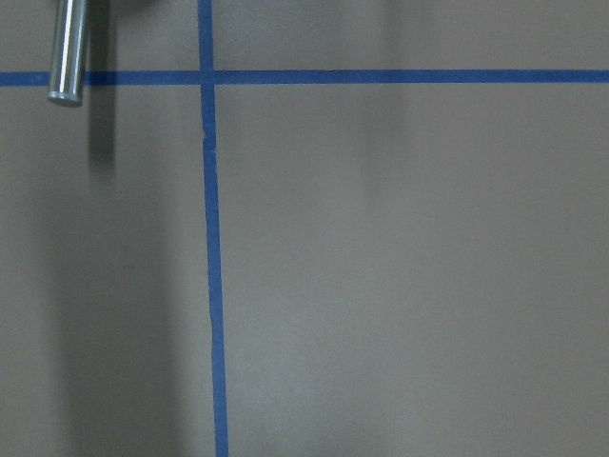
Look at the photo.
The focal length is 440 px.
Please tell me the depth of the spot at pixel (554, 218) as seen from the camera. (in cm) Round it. Around 35 cm
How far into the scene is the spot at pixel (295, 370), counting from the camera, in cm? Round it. Around 34 cm
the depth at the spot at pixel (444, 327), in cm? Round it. Around 35 cm
